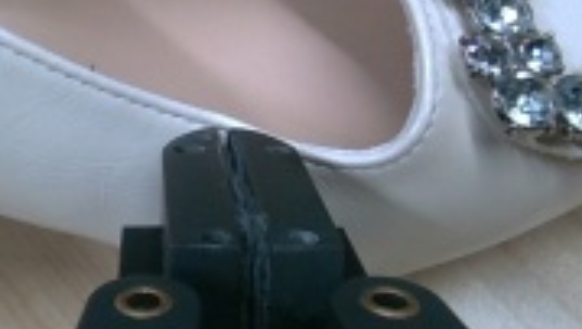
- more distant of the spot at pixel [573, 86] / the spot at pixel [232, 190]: the spot at pixel [573, 86]
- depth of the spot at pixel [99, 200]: 9.1 cm
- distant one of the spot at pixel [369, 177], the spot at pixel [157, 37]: the spot at pixel [157, 37]
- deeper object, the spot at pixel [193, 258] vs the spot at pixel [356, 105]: the spot at pixel [356, 105]
